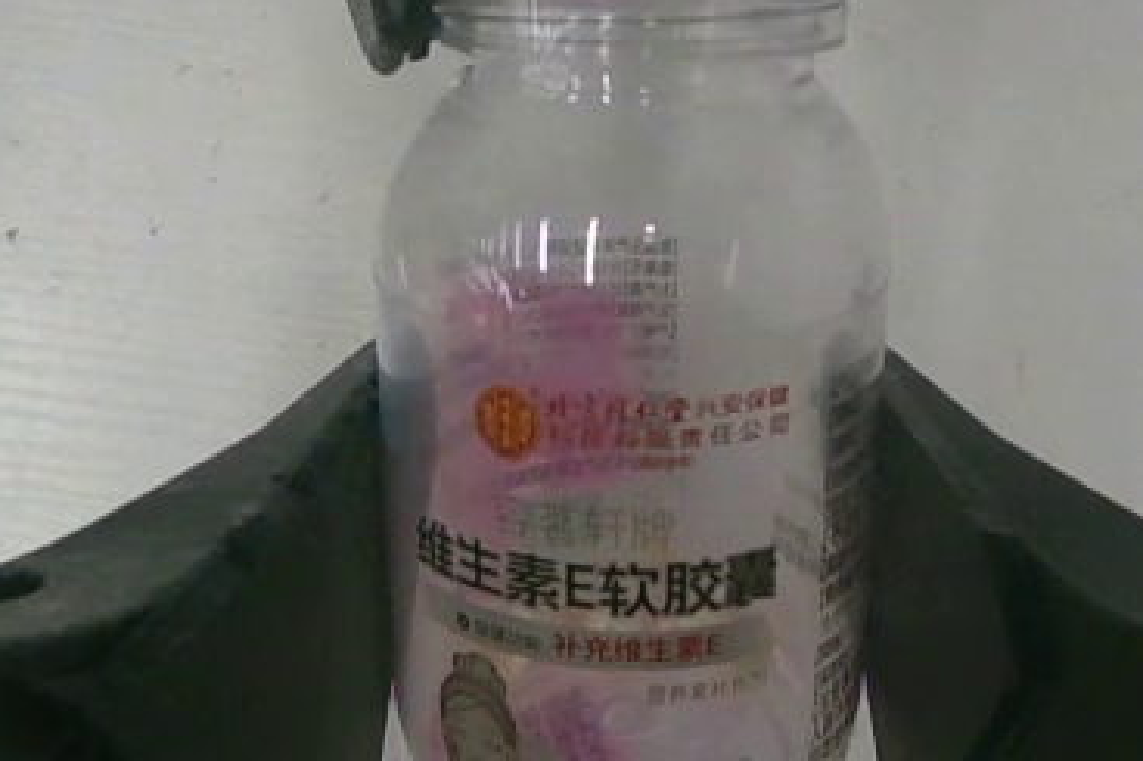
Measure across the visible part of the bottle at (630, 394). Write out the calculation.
Real size ≈ 4.6 cm
Edge pixels: (380, 394), (871, 394)
Apparent size = 871 − 380 = 491 px
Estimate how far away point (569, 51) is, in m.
0.10
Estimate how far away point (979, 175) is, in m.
0.29
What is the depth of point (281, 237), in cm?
26.3
